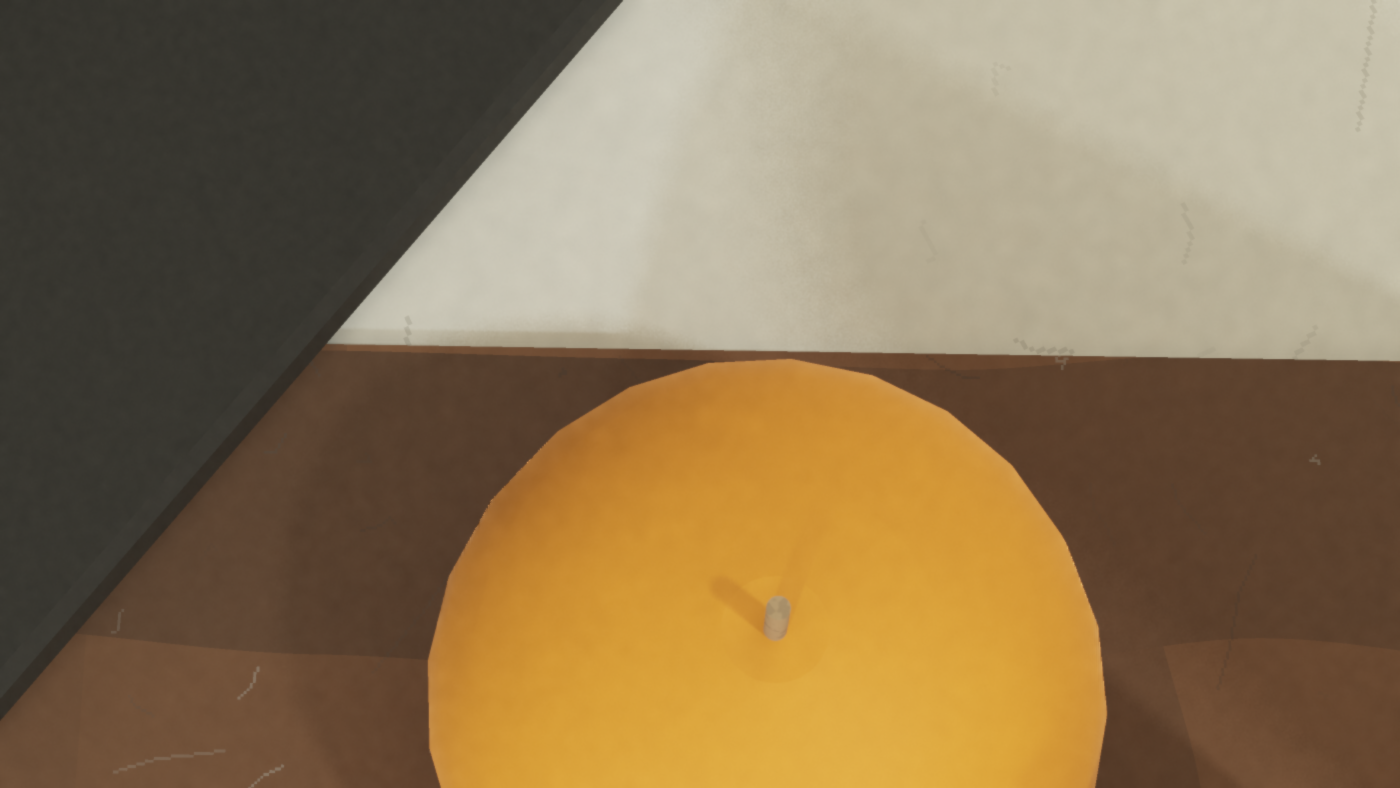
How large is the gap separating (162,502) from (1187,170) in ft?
0.498

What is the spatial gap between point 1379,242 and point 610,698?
151mm

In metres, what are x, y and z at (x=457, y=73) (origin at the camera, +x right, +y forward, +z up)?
(-0.034, 0.350, 0.045)

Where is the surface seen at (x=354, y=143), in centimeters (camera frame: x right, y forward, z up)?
(-4.8, 34.7, 3.5)

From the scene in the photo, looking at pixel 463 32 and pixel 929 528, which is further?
pixel 463 32

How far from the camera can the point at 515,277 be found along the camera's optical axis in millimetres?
353

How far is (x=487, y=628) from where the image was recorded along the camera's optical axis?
0.274 meters

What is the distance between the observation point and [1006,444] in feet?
1.129

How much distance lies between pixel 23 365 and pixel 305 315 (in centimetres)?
3.9

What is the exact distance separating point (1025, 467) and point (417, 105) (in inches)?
3.89

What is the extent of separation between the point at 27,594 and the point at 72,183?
0.192 ft

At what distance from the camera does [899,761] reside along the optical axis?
26.0 cm

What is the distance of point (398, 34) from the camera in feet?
1.154

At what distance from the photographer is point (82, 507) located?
331mm

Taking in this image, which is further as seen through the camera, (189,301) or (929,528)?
(189,301)

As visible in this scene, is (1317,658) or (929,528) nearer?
(929,528)

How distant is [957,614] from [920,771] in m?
0.017

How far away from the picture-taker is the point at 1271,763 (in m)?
0.331

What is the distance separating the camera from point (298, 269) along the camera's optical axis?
341 mm

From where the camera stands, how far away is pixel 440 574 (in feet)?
1.110

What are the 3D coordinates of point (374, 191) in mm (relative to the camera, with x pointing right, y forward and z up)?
(-45, 345, 28)
